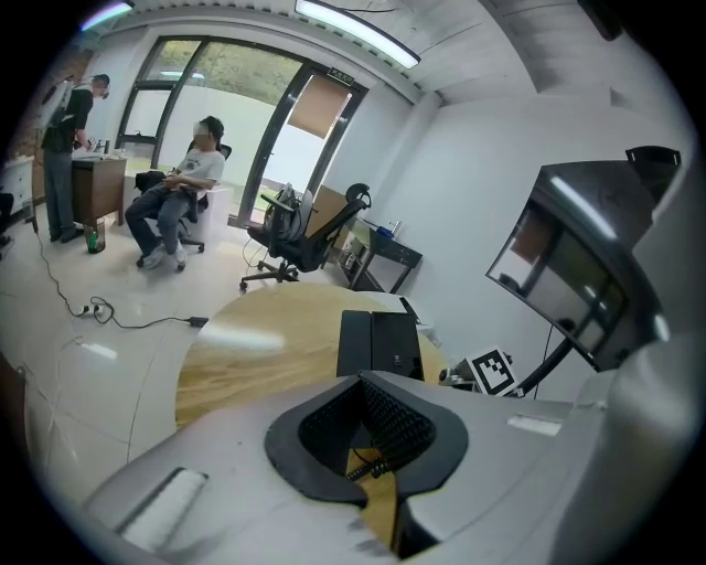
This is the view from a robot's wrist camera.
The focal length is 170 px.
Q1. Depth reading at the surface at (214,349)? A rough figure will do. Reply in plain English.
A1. Approximately 181 mm.

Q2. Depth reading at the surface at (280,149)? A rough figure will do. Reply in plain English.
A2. Approximately 1707 mm.

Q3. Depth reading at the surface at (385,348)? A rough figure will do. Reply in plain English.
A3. Approximately 240 mm.

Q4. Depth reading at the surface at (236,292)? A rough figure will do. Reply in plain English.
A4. Approximately 1109 mm.

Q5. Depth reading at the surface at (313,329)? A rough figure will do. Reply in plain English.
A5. Approximately 311 mm.

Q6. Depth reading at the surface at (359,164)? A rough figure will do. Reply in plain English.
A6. Approximately 1849 mm.

